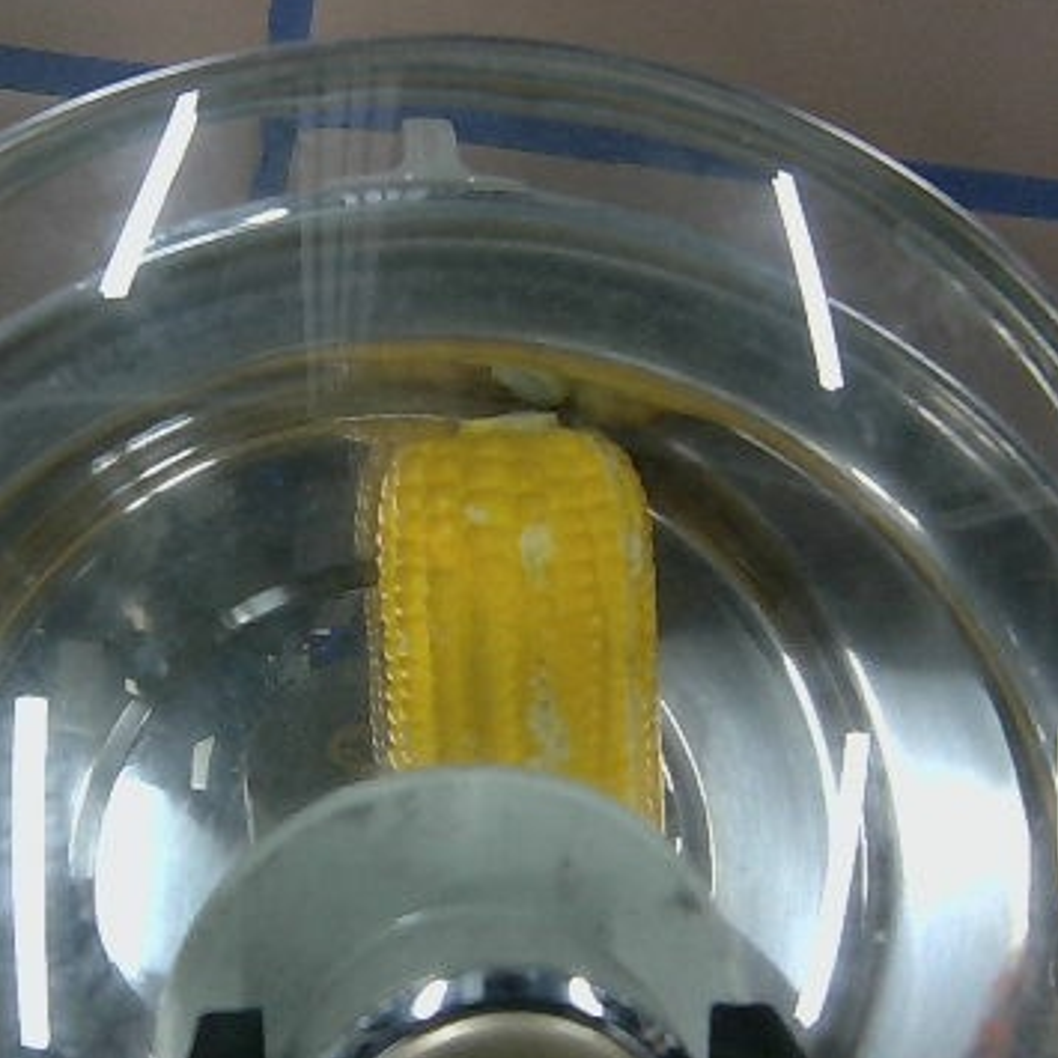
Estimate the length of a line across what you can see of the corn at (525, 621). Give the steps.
True size ≈ 4.6 cm
Endpoints: (377, 621), (654, 621)
Size in pixels = 654 − 377 = 277 px
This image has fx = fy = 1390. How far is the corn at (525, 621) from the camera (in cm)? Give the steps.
Distance = focal length × true size / size in pixels = 1390 × 4.6 / 277 = 23.1 cm
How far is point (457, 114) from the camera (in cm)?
19.5
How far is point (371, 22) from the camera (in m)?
0.325
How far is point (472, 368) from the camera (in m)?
0.209
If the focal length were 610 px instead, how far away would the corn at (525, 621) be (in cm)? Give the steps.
Distance = focal length × true size / size in pixels = 610 × 4.6 / 277 = 10.1 cm
